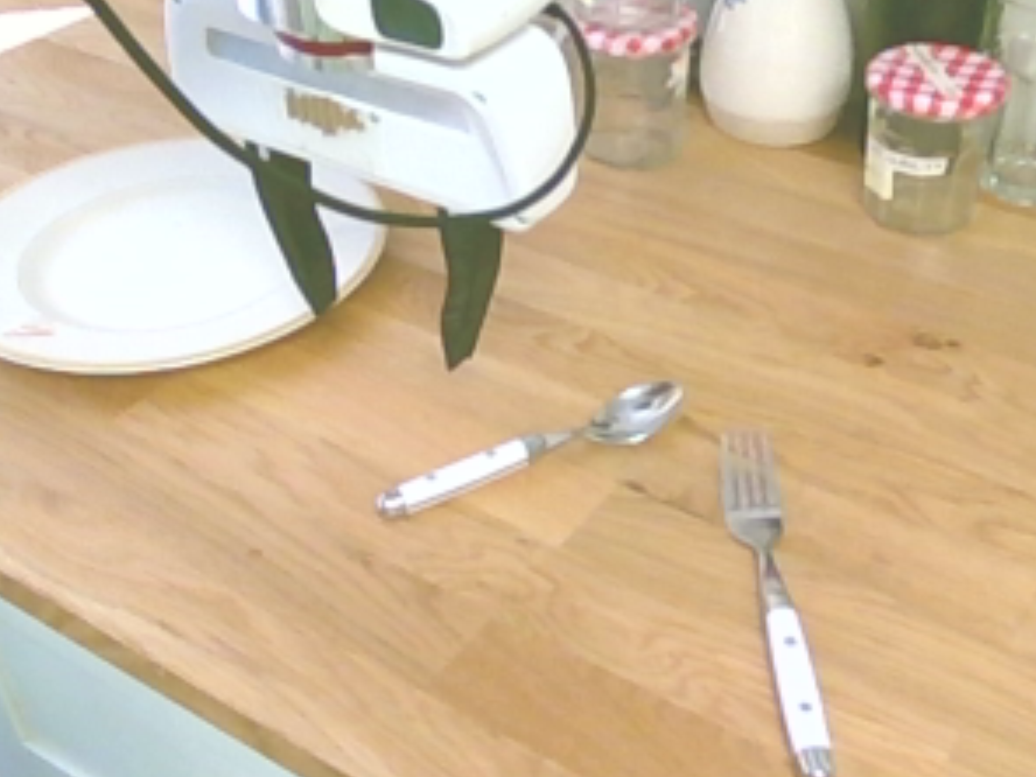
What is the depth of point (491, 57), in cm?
51.9
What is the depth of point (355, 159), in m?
0.588
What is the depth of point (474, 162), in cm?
55.1
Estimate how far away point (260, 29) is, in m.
0.575
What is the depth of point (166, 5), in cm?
59.9
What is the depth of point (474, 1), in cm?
50.1
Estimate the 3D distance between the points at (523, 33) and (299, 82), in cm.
10.8
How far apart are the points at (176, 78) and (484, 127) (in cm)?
17.5
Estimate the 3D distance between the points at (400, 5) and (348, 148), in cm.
9.6
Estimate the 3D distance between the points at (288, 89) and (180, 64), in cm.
6.5
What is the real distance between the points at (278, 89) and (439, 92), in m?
0.088
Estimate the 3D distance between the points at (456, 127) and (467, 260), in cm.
7.0
